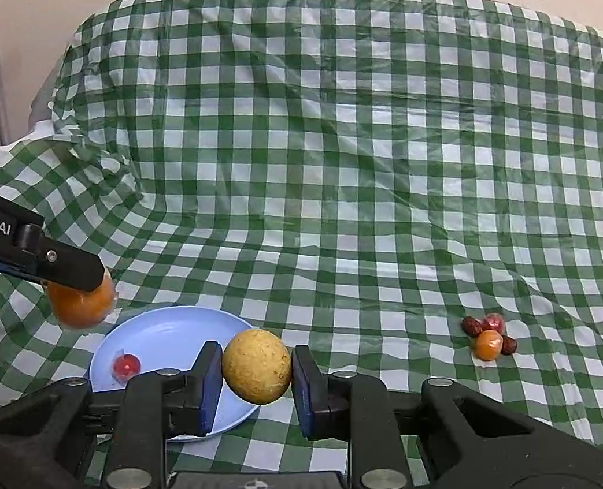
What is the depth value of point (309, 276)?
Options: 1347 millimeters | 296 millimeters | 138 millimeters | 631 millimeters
631 millimeters
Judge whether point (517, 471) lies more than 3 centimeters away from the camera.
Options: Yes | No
Yes
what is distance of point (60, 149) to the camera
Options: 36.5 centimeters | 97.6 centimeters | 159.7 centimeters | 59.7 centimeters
59.7 centimeters
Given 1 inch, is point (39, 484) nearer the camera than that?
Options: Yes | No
No
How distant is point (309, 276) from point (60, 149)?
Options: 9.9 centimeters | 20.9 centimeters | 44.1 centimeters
44.1 centimeters
